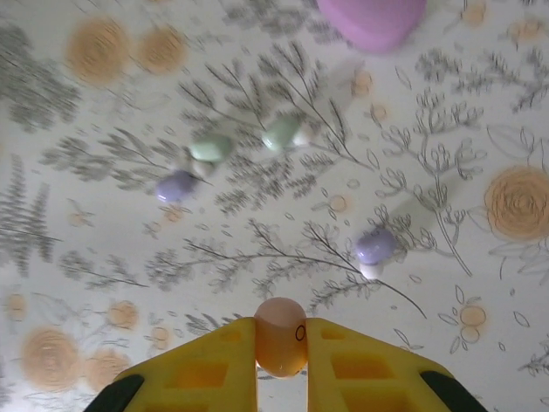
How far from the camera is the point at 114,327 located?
0.681 feet

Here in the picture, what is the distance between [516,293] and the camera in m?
0.178

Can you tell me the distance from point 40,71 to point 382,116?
0.212 meters

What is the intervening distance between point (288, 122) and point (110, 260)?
0.445 ft

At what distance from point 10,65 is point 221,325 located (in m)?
0.211

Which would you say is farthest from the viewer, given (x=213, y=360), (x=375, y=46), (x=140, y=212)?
(x=140, y=212)

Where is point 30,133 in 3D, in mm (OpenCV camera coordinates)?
(-155, -46, 215)

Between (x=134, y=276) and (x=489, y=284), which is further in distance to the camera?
(x=134, y=276)

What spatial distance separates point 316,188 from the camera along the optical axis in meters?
0.192

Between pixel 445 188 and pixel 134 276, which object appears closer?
pixel 445 188

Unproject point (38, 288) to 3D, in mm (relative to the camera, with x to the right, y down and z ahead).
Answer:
(-149, 52, 214)

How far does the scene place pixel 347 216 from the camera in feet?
0.622

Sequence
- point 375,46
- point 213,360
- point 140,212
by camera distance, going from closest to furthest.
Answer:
point 213,360
point 375,46
point 140,212

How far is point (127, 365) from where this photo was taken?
0.678 ft

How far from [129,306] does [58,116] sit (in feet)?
0.416

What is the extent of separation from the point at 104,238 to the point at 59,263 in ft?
0.113

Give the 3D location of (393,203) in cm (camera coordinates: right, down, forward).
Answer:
(6.5, -0.1, 18.6)

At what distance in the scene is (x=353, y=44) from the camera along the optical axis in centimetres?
18.9

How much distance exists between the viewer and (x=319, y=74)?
191 mm

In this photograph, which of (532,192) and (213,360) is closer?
(213,360)

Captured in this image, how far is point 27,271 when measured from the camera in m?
0.215

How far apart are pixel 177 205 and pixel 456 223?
0.515ft

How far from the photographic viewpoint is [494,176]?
0.180 metres
